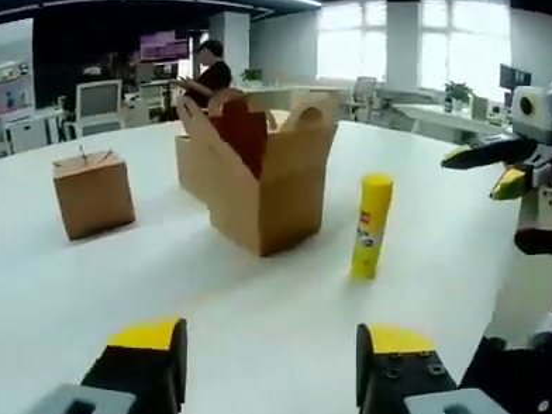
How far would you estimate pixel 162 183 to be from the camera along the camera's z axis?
0.484 m

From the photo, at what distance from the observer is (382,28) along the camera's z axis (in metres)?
4.141

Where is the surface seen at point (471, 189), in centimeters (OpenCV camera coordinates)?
(37.3, -2.8, 48.0)

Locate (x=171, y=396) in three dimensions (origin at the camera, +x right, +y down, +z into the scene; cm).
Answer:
(-3.2, 6.1, 7.6)

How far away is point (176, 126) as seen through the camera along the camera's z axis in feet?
3.271

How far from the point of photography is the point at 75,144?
799mm

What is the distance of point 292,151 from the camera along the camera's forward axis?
262 mm

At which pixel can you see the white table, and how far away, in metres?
[47, 292], 0.216 metres

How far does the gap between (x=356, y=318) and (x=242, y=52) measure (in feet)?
21.465

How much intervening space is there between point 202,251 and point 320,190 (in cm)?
14.4

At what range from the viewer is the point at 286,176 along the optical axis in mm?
280

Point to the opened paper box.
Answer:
[264, 179]

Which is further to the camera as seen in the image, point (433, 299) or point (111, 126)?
point (111, 126)

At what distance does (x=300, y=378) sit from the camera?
171 millimetres

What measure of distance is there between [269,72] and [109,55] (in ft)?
11.107

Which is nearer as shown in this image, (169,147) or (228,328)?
(228,328)

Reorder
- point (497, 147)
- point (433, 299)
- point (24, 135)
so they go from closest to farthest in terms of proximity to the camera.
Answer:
point (433, 299), point (497, 147), point (24, 135)

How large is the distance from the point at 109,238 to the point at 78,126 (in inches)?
93.80

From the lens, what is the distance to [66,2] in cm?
294.8
